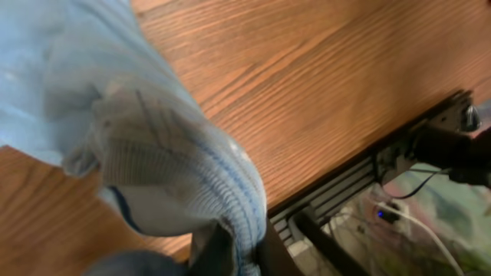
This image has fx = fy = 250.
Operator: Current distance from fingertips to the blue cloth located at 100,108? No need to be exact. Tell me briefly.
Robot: From the end effector fingertips to the blue cloth located at 100,108 it is 0.19 metres.
